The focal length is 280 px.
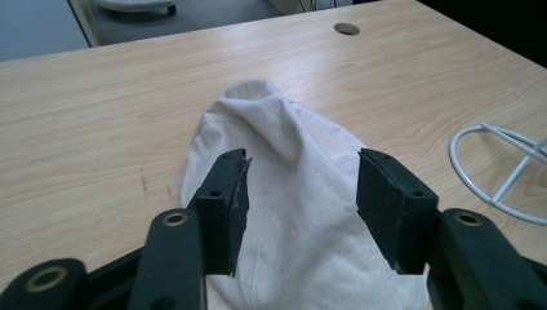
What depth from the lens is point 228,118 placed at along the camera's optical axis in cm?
23.7

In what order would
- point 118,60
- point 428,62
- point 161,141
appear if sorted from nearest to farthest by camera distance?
point 161,141 → point 118,60 → point 428,62

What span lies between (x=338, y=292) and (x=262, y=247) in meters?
0.06

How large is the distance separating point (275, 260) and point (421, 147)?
0.770ft

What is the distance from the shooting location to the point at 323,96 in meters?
0.38

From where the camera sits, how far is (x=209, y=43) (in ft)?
1.45

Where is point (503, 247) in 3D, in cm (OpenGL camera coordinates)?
(4.7, -1.9, -5.6)

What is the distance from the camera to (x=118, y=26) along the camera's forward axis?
5.838 ft

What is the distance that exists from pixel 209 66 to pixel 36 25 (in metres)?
1.12

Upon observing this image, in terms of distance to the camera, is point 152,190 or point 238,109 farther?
point 152,190

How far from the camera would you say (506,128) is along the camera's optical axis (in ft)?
1.20

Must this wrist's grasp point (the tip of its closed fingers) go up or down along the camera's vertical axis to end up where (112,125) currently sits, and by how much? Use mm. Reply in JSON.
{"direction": "up", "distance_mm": 35}

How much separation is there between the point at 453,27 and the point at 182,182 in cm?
59.4

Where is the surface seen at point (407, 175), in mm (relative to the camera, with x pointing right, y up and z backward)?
(39, -6, -81)

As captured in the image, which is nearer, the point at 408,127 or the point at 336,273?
the point at 336,273

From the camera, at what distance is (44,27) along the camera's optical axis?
3.599 ft

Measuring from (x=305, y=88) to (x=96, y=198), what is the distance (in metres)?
0.28

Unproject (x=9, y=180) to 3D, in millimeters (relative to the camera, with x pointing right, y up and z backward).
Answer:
(-248, -23, -262)

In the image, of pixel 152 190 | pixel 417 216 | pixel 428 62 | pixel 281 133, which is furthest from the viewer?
pixel 428 62

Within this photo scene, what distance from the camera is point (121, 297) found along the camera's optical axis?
0.06m

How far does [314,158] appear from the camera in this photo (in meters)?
0.18

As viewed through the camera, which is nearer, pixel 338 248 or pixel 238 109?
pixel 338 248

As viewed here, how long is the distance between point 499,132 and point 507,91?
120 mm

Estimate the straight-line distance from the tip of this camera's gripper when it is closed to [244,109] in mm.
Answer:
112

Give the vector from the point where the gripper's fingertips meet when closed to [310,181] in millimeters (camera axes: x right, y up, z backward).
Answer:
(14, -15, -72)

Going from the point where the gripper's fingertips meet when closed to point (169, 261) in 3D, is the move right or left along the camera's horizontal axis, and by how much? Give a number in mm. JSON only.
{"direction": "left", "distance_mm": 30}

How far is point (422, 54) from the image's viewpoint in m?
0.47
